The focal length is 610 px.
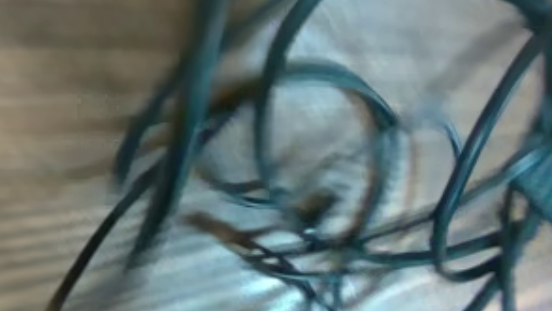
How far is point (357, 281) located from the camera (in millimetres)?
280

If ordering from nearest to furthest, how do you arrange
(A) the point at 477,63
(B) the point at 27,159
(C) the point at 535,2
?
(B) the point at 27,159, (A) the point at 477,63, (C) the point at 535,2

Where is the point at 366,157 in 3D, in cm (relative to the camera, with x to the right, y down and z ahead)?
(3.6, 0.1, 26.4)

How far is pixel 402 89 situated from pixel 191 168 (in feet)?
0.354

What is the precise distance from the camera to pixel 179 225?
205 millimetres

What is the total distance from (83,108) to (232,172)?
0.063m

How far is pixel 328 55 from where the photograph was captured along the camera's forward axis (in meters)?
0.235

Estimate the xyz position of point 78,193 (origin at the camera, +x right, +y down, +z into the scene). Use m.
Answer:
(-0.059, 0.011, 0.177)

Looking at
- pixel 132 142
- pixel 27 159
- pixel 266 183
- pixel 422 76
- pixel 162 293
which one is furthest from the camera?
pixel 422 76

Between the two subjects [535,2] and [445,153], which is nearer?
[445,153]

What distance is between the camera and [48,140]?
0.548 feet

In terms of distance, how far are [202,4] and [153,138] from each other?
4.4 cm

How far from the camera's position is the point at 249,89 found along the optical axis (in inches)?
8.37

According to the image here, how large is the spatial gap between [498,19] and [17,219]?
23.7 centimetres

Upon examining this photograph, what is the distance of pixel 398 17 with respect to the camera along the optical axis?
0.842 ft

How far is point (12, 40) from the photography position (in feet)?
0.505

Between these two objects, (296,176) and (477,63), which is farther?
(477,63)

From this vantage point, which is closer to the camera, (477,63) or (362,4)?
(362,4)

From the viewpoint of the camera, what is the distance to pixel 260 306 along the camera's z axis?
242 millimetres

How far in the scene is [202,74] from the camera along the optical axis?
198mm

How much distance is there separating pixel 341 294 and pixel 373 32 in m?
0.113

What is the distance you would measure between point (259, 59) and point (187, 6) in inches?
1.35

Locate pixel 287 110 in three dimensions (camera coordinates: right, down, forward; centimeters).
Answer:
(0.3, -1.6, 22.7)
